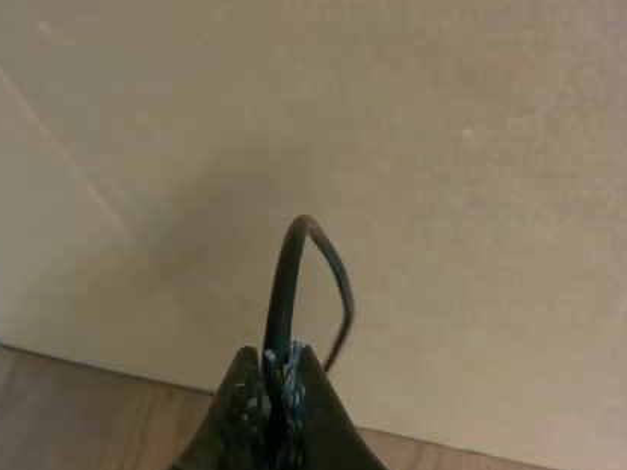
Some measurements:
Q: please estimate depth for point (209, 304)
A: around 37.2 cm
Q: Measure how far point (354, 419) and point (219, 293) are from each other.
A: around 24.0 cm
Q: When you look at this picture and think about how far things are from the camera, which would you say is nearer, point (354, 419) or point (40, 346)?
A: point (354, 419)
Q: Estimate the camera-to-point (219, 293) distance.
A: around 35.0 cm
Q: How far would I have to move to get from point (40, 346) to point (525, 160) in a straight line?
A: around 63.1 cm
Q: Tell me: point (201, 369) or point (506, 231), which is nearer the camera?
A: point (506, 231)
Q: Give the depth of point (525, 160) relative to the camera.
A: around 19.7 cm
